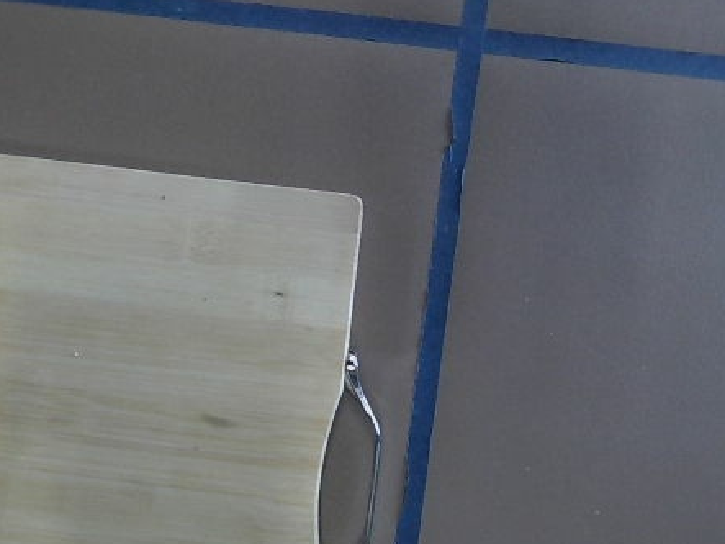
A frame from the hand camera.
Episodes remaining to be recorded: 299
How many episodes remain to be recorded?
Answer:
There are 299 episodes remaining to be recorded.
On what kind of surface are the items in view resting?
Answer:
A plain greyish-brown surface
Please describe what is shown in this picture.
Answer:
A light wooden board with a metal handle on one side lies on a plain greyish-brown surface marked with crossing strips of blue tape.
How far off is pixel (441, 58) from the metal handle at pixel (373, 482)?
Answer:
Around 18.2 cm.
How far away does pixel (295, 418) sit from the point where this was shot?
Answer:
Around 31.1 cm.
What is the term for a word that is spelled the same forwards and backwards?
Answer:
Such a word is called a palindrome.
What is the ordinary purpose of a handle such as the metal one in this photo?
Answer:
It is normally used for gripping and carrying the object to which it is attached.
